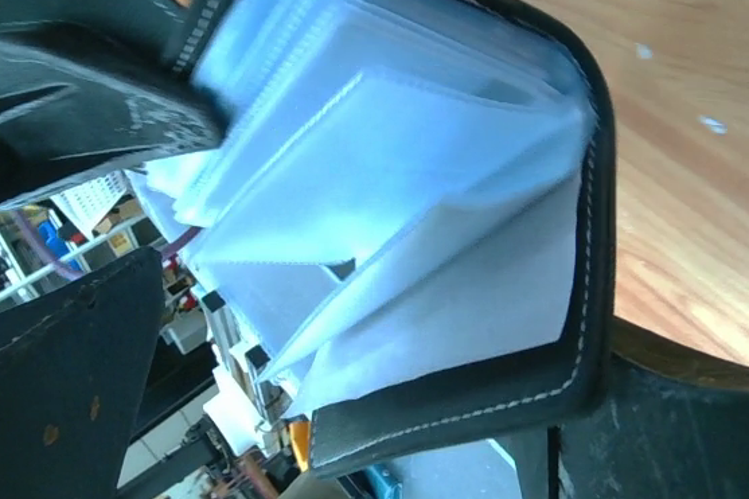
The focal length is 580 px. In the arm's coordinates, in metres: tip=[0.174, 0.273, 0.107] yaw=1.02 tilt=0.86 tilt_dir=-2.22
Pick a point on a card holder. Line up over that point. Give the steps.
Card holder: at (499, 396)
Where the gripper would land: (550, 107)
Gap right in the image ≈ 0.061 m (as if seen from straight overhead; perspective puts the point's pixel left of the landing spot)
Gap up in the image ≈ 0.047 m (as if seen from straight overhead; perspective puts the point's pixel below the landing spot)
Image right, in the arm's axes = (cos(yaw), sin(yaw)) = (cos(1.02), sin(1.02)) = (0.523, 0.852)
Image up, in the arm's axes = (-sin(yaw), cos(yaw)) = (-0.852, 0.523)
Move = gap right × image right + gap up × image up = 0.061 × (0.523, 0.852) + 0.047 × (-0.852, 0.523) = (-0.008, 0.077) m
Goal = tip + move = (0.174, 0.273) + (-0.008, 0.077) = (0.166, 0.350) m
Length of the move = √((-0.008)² + 0.077²) = 0.077 m
Lined up to begin with (within 0.02 m)? 0.077 ≥ 0.02, so no
